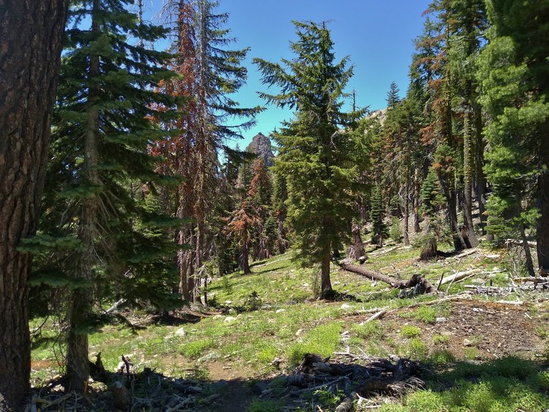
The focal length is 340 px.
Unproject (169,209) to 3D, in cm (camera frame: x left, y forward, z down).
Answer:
(451, 1446, 13)

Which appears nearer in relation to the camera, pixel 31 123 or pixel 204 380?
pixel 31 123

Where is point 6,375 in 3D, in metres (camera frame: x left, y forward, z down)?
(3.09, 3.87, 1.96)

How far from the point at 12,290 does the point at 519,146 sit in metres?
12.2

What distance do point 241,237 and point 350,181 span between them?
2123cm

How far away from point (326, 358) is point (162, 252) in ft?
12.7

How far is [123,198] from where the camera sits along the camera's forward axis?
5.46 m

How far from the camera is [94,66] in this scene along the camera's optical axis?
497 cm

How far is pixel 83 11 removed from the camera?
5.05 meters

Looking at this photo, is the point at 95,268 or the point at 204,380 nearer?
the point at 95,268

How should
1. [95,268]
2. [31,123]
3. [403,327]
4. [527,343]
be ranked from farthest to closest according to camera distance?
1. [403,327]
2. [527,343]
3. [95,268]
4. [31,123]

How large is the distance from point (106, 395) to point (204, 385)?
70.6 inches

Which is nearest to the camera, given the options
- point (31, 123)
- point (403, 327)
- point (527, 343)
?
point (31, 123)

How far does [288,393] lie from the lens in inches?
209

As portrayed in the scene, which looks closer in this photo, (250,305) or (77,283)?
(77,283)

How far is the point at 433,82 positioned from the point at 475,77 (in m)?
7.87

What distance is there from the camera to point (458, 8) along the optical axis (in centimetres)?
1486

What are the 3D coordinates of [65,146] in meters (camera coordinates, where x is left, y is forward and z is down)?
(3.22, 5.18, -0.92)

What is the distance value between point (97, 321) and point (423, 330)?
6.58 metres

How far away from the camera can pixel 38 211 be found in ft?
13.9

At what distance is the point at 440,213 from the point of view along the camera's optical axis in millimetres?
28141

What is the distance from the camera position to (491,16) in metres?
10.3

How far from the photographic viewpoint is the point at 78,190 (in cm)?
418
